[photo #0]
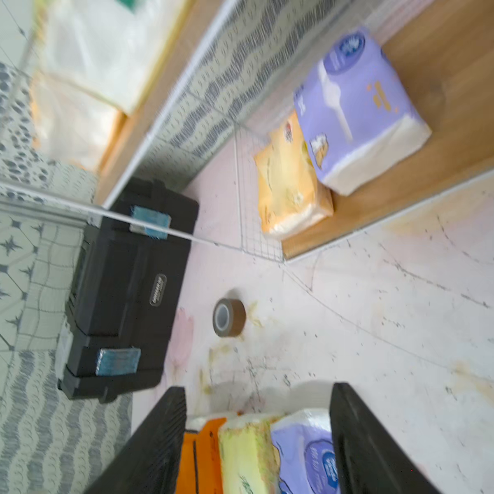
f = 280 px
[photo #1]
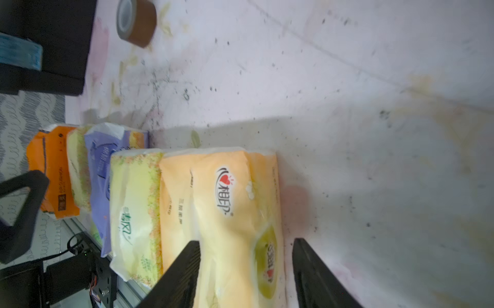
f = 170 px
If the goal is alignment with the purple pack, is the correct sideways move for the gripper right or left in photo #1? left
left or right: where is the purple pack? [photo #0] right
